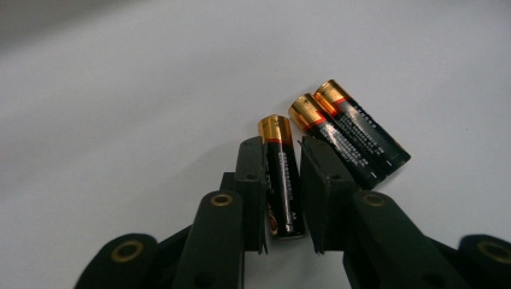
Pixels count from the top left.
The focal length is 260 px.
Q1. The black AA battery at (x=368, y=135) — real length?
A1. 0.049 meters

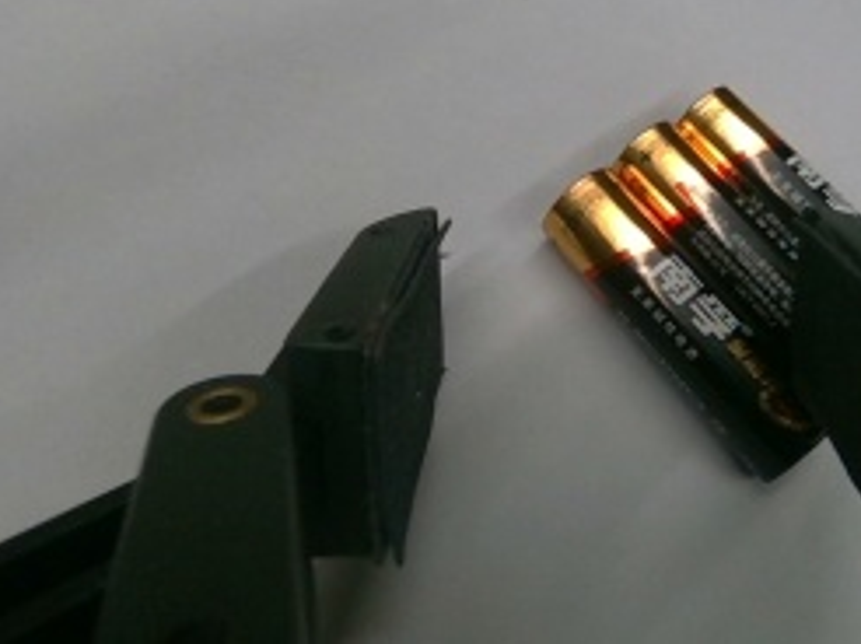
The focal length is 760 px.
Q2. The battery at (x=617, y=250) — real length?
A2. 0.050 meters

